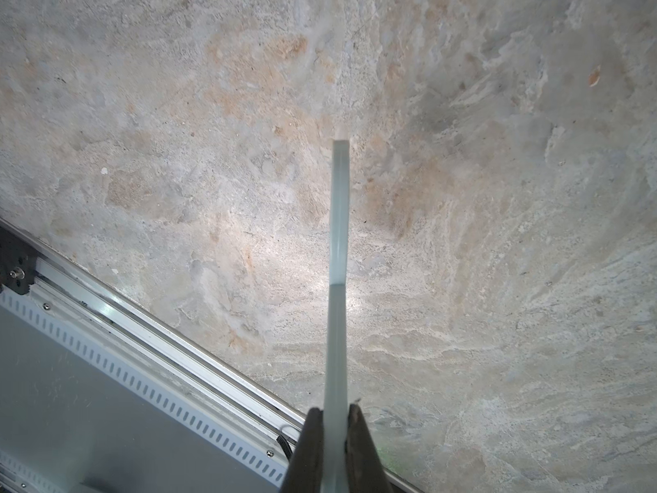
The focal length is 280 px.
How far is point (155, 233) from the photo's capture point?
312 mm

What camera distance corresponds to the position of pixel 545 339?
25.6 centimetres

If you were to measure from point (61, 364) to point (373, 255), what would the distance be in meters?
0.48

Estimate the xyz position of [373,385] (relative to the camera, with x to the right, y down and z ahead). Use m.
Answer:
(0.051, 0.150, 0.306)

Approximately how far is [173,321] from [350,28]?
13.53 inches

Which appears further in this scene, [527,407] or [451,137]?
[527,407]

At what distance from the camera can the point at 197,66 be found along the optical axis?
0.26 meters

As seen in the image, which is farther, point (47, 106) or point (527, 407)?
point (47, 106)

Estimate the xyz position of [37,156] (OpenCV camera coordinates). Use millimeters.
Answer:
(-325, -94, 315)

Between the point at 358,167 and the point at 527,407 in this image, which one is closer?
the point at 358,167

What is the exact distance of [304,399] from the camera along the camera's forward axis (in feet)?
1.08

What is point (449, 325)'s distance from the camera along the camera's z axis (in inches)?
10.69

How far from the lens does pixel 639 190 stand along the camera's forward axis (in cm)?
21.6

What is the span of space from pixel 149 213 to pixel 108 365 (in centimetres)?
22.8

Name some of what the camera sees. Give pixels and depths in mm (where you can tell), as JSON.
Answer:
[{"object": "brush", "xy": [339, 222]}, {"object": "table", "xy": [545, 299], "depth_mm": 248}]

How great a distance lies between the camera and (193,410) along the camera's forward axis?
0.36m

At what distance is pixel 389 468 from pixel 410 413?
0.09 m

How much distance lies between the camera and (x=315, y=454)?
69mm
